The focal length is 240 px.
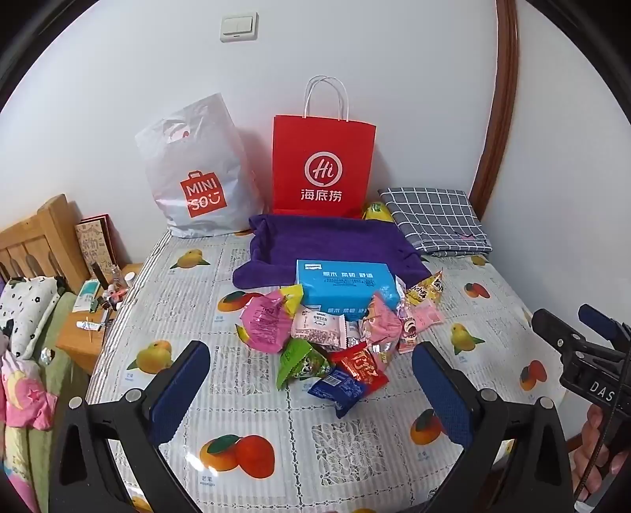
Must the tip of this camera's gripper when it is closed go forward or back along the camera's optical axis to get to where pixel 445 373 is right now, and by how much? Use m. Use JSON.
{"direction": "back", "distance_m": 0.053}

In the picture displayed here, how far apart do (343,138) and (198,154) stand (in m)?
0.306

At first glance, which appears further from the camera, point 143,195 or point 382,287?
point 143,195

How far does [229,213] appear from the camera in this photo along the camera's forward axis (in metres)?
0.508

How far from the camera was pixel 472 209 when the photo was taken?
664 millimetres

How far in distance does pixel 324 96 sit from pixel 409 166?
321mm

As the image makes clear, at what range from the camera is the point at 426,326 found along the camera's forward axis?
13.91 inches

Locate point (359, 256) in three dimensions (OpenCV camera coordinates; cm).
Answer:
(10.7, -3.8, 51.6)

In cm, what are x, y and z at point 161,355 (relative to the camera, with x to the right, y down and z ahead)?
(-21.4, 11.6, 28.6)

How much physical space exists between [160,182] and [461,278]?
2.362 feet

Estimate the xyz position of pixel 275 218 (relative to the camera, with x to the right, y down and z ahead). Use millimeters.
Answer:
(-84, -132, 561)

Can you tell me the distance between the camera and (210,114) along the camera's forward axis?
13.79 inches

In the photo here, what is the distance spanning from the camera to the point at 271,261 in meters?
0.477

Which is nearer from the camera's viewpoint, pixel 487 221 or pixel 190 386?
pixel 190 386

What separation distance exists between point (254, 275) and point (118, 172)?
0.573m

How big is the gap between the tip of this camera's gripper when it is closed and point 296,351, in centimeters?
14.5

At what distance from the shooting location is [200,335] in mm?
325

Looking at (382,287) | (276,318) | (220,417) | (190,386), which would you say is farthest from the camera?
(382,287)

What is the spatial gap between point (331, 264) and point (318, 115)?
405 millimetres

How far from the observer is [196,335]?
323 mm

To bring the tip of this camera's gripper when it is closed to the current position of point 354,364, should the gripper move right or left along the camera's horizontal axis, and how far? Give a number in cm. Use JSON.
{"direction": "right", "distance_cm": 5.6}

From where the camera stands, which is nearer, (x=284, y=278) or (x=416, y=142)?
(x=284, y=278)

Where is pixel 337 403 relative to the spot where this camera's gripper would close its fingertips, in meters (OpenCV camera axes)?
(0.030, 0.107, 0.107)

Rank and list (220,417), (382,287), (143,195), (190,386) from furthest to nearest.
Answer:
1. (143,195)
2. (382,287)
3. (220,417)
4. (190,386)

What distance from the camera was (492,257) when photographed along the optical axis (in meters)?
0.675

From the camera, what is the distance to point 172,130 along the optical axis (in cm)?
34.7

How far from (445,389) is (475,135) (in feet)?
2.799
